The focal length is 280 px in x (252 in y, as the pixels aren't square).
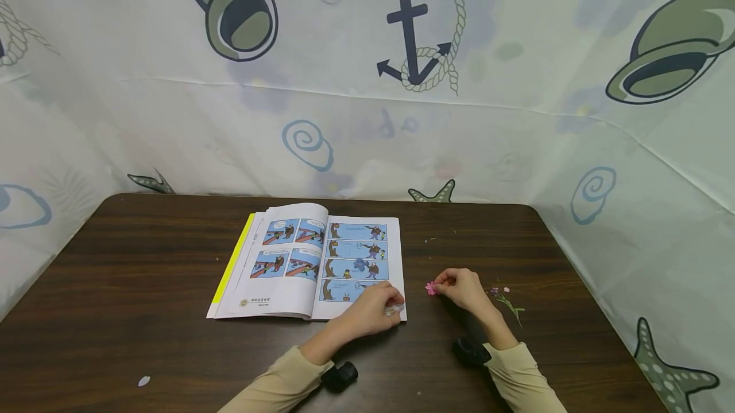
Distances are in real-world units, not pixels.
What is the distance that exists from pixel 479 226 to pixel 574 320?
265 mm

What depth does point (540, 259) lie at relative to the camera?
24.21 inches

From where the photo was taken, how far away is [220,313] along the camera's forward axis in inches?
17.36

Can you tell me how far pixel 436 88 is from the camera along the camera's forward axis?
49.7 cm

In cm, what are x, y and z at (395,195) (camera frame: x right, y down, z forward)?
(4.7, -3.3, 68.6)

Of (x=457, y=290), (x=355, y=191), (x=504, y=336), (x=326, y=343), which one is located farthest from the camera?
(x=355, y=191)

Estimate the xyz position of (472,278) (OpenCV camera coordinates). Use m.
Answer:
(0.163, 0.134, 0.467)

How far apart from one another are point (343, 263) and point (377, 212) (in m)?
0.180

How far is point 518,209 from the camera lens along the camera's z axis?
2.418ft

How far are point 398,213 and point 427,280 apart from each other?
0.195 metres

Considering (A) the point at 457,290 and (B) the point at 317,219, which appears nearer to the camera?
(A) the point at 457,290

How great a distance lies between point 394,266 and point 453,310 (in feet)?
0.454

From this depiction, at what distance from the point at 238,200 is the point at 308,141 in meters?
0.253

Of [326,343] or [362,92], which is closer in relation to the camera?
[326,343]

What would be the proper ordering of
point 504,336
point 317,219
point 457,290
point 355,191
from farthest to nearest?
point 355,191, point 317,219, point 457,290, point 504,336

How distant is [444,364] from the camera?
0.440 m

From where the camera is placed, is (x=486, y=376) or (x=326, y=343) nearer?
(x=326, y=343)

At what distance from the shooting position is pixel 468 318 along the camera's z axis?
1.629 ft

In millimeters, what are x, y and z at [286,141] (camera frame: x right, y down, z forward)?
(-181, -148, 561)

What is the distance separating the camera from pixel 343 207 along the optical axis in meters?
0.660

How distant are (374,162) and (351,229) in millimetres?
171

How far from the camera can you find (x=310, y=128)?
1.800 feet

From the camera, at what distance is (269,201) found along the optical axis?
67.3cm
